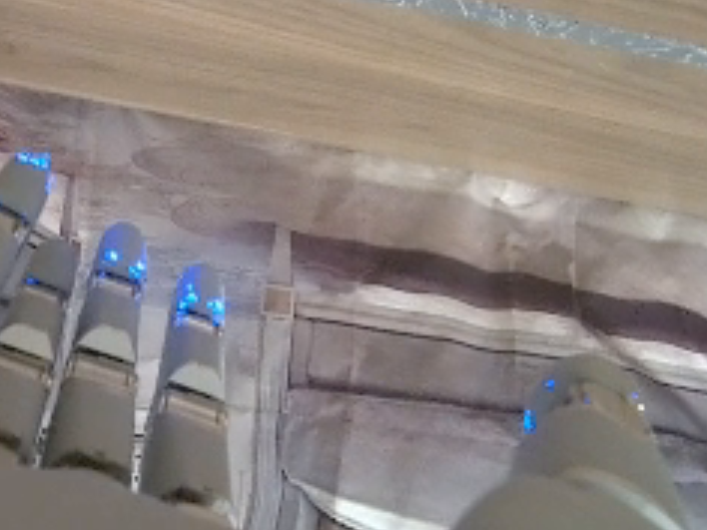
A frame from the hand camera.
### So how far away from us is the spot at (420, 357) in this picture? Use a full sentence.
From the lens, the spot at (420, 357) is about 58.4cm away.

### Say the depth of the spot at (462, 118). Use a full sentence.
The depth of the spot at (462, 118) is 52.3cm.

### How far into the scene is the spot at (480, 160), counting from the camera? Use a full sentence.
The camera is separated from the spot at (480, 160) by 61.5cm.

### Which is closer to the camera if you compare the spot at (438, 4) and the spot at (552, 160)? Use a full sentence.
The nearer to the camera, of the spot at (438, 4) and the spot at (552, 160), is the spot at (438, 4).

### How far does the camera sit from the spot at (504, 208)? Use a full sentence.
The spot at (504, 208) is at a depth of 67.5cm.

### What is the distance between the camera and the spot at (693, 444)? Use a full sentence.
The spot at (693, 444) is at a depth of 71.2cm.

